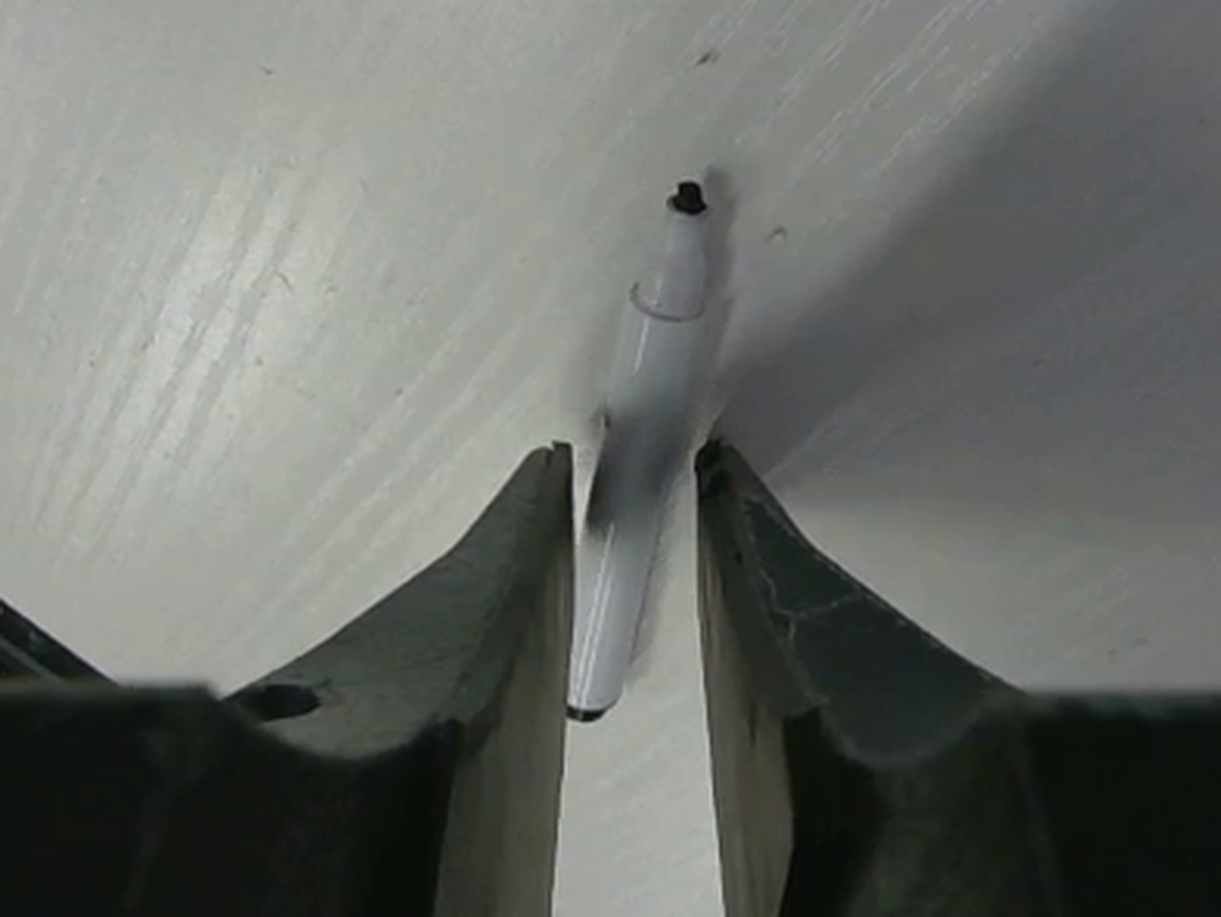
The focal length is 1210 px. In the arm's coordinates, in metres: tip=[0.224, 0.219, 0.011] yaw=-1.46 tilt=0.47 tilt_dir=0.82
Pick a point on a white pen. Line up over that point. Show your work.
White pen: at (661, 351)
Spot straight below the gripper: (636, 462)
Offset right in the picture: about 0.004 m
Offset up in the picture: about 0.017 m
Picture right, in the arm's axes = (cos(yaw), sin(yaw)) = (cos(-1.46), sin(-1.46)) = (0.111, -0.994)
Picture up, in the arm's axes = (-sin(yaw), cos(yaw)) = (0.994, 0.111)
Move = offset right * picture right + offset up * picture up = 0.004 * (0.111, -0.994) + 0.017 * (0.994, 0.111) = (0.017, -0.002) m
Goal = tip + move = (0.224, 0.219) + (0.017, -0.002) = (0.241, 0.217) m
Distance to move = sqrt(0.017^2 + (-0.002)^2) = 0.017 m
Lined up before the move (within 0.02 m)? 0.017 < 0.02, so yes
